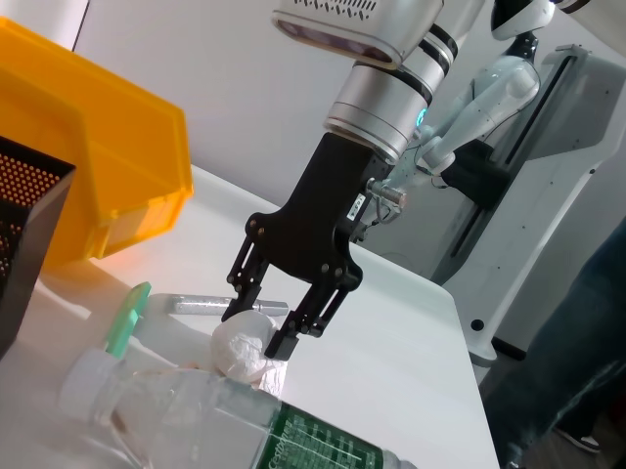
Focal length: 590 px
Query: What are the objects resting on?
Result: Table
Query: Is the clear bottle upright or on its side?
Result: The clear bottle is lying on its side.
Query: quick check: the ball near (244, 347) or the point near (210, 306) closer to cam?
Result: the ball
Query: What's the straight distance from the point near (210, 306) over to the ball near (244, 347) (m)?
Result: 0.09 m
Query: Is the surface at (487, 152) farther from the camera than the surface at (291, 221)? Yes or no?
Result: yes
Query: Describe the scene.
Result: A robot arm with a black two-fingered gripper reaches down to a crumpled white object on a white surface. Nearby are a clear bottle with a green label, a green item, a silvery cylinder, a yellow bin and a black mesh container. Another robot arm and part of a person in blue jeans are visible in the background.
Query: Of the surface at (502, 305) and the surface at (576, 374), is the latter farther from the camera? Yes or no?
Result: no
